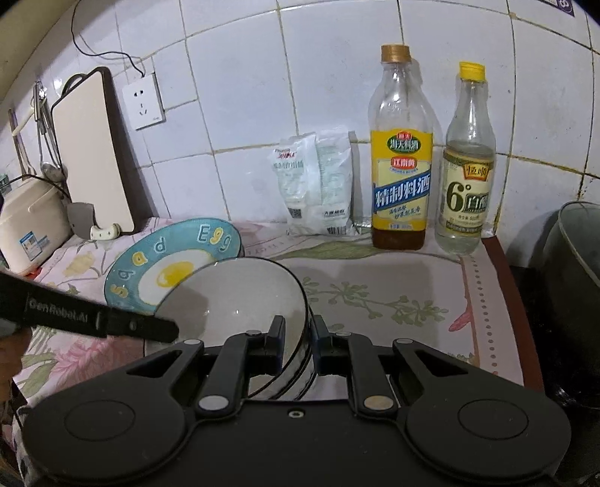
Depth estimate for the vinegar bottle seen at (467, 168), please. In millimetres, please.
Estimated at 254 mm.
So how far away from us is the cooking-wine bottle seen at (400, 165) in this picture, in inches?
Close to 11 in.
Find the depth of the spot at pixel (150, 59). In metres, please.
Maybe 0.32 m.
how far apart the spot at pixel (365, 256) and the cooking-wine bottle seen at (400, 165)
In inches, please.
Around 5 in.
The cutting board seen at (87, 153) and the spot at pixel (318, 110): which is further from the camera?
The cutting board seen at (87, 153), I'd say.
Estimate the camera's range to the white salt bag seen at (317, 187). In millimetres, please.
Its depth is about 348 mm.
